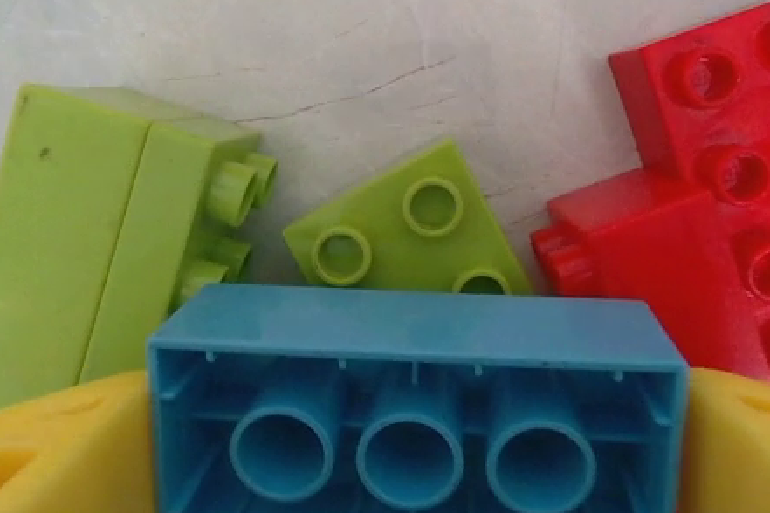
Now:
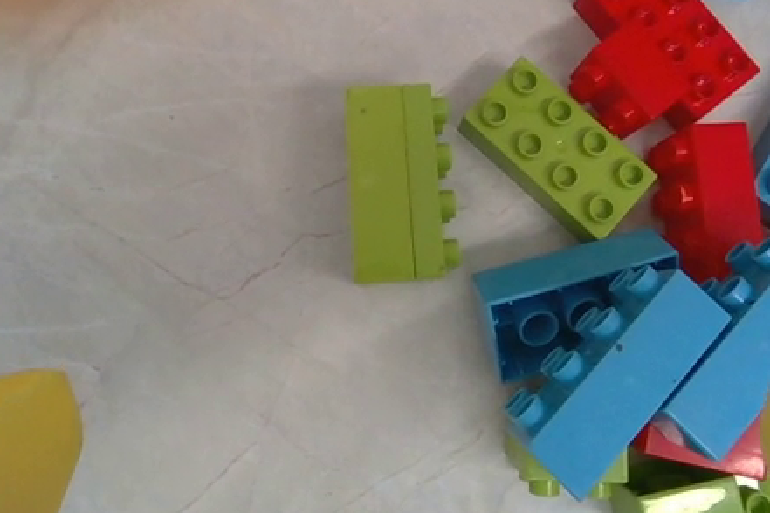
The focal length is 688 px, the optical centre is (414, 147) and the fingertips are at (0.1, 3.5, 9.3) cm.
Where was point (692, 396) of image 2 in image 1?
out of view
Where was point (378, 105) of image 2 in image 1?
[77, 154]
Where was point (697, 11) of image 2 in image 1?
out of view
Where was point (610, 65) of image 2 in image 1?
[604, 255]
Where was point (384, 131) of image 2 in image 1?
[73, 219]
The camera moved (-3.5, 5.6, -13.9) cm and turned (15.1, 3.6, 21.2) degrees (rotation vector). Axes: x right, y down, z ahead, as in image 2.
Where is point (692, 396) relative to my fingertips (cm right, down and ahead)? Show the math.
Match in image 1: out of view, so can't triangulate
Estimated depth ≈ 17.8 cm
Right of the camera = (x − centre x) × depth / focal length = (692 − 414) × 17.8 / 688 = 7.2 cm
Down from the camera = (y − centre y) × depth / focal length = (396 − 147) × 17.8 / 688 = 6.4 cm
Offset = (right, down, depth) − fingertips = (7.2, 6.4, 17.8) − (0.1, 3.5, 9.3) = (7.1, 2.9, 8.5) cm
Between the fingers? no
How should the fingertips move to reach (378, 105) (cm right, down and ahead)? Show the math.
Match in image 1: (77, 154)
Lens distortion: small
Corrected for the turn = (77, 154) rotated by (-15.1, -3.6, -21.2) degrees = (62, 485)
Disparity in y = 485 − 105 = 380 px
Pixels from centre = 485 − 147 = 338 px
Depth = (focal length × move down − pixels from centre × move ahead) / disparity = (688 × 5.6 − 338 × (-13.9)) / 380 = (3852.8 − (-4698.2)) / 380 = 8551 / 380 = 22.5 cm
Right of the camera = (x − centre x) × depth / focal length = (378 − 414) × 22.5 / 688 = -1.2 cm
Down from the camera = (y − centre y) × depth / focal length = (105 − 147) × 22.5 / 688 = -1.4 cm
Offset = (right, down, depth) − fingertips = (-1.2, -1.4, 22.5) − (0.1, 3.5, 9.3) = (-1.3, -4.9, 13.2) cm
Between the fingers? no
